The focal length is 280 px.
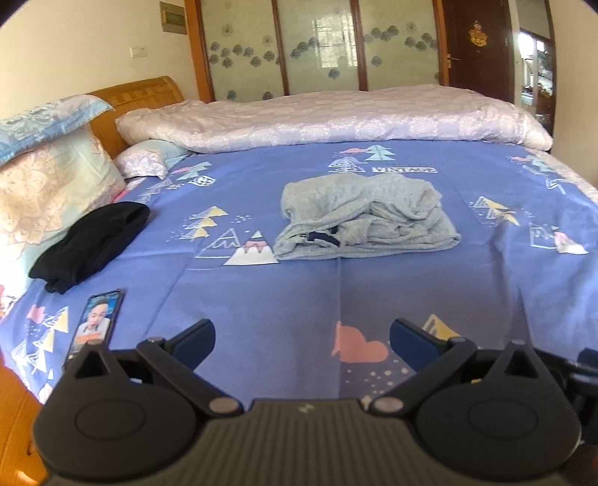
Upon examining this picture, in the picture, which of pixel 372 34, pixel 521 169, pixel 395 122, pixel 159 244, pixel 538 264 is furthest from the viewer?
pixel 372 34

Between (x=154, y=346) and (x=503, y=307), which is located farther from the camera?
(x=503, y=307)

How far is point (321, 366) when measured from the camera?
10.07 inches

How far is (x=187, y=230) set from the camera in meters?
0.520

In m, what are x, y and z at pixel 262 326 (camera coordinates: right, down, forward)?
(-0.049, 0.074, 0.307)

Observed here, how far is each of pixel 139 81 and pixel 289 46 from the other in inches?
46.44

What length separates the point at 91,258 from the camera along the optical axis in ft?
1.399

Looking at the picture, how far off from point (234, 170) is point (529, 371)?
81.4 centimetres

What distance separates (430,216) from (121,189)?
0.926 metres

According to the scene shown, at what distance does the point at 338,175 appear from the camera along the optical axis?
0.459m

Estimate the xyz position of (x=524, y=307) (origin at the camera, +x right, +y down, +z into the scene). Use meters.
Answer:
(0.252, 0.054, 0.250)

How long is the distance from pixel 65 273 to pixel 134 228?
7.60 inches

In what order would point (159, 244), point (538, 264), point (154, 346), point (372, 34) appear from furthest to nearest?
point (372, 34), point (159, 244), point (538, 264), point (154, 346)

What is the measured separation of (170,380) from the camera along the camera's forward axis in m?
0.067

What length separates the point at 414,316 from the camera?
0.290 metres

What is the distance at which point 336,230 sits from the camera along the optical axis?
0.396 m

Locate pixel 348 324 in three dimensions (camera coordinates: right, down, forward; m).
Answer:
(0.045, 0.069, 0.296)

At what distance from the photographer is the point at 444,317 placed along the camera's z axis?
0.925ft

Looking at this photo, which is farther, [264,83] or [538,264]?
[264,83]

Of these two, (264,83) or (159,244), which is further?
(264,83)

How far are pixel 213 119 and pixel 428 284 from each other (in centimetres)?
122.8

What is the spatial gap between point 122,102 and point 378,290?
1488mm

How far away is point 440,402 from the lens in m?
0.057
